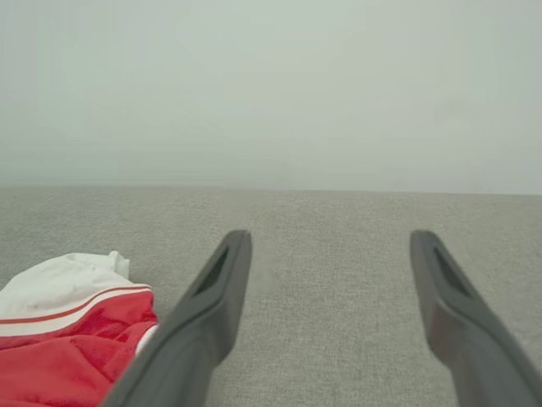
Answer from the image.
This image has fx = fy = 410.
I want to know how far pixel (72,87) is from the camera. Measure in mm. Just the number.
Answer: 676
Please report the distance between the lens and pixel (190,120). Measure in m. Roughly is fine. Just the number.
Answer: 0.66
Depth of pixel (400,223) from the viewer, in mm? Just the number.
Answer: 417
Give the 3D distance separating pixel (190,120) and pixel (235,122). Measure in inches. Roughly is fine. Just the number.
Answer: 3
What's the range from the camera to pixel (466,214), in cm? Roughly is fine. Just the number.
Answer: 43
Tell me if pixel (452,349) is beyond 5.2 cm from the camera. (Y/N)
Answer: Y
